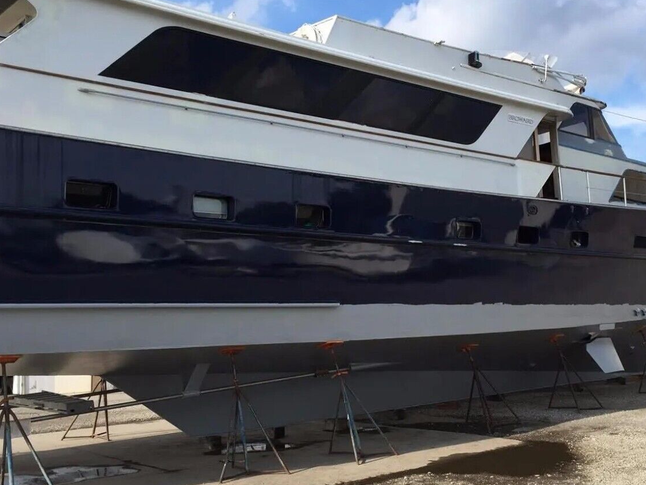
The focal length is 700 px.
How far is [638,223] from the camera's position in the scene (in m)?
8.10

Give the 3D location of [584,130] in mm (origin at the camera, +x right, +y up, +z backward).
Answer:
(3286, 1415, -8648)

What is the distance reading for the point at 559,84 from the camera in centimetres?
899

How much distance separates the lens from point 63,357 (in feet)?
16.9

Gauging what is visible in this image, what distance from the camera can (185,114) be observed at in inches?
219

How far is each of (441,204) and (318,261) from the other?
147 cm

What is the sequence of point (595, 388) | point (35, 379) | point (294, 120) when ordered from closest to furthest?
1. point (294, 120)
2. point (595, 388)
3. point (35, 379)

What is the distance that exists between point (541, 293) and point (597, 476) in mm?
2678

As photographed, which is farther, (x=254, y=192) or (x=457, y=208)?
(x=457, y=208)

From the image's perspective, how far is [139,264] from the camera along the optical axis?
5.13m

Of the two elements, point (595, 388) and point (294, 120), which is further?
point (595, 388)

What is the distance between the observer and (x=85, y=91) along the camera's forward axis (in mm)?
5234

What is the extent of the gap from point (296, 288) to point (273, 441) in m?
2.41

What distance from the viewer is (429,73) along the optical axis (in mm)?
6918

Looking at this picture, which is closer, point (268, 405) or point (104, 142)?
point (104, 142)

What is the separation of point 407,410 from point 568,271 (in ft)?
10.4

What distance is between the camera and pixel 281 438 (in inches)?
298

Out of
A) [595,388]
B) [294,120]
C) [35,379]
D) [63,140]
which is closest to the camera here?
[63,140]

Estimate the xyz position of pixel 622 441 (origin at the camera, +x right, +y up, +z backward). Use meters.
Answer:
(2.68, -1.78, -6.07)

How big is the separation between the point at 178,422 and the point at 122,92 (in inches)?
112

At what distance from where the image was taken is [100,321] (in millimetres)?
4999

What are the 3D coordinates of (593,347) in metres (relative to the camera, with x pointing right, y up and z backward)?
(3.26, -1.26, -8.21)

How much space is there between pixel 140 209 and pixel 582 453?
160 inches
